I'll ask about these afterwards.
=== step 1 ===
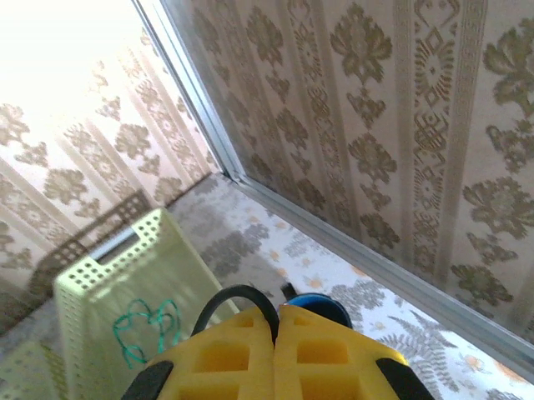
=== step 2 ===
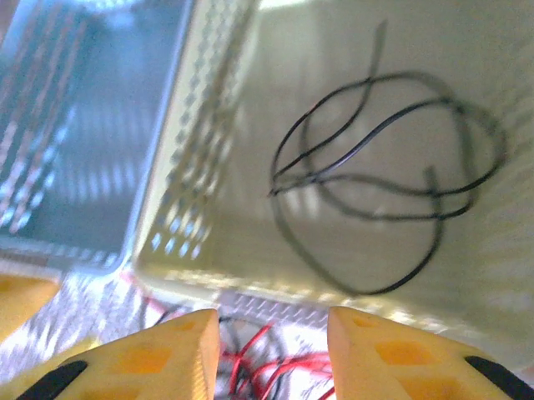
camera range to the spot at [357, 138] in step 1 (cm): 37.8
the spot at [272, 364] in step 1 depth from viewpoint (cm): 6.2
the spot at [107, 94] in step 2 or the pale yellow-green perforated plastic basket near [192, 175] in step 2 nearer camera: pale yellow-green perforated plastic basket near [192, 175] in step 2
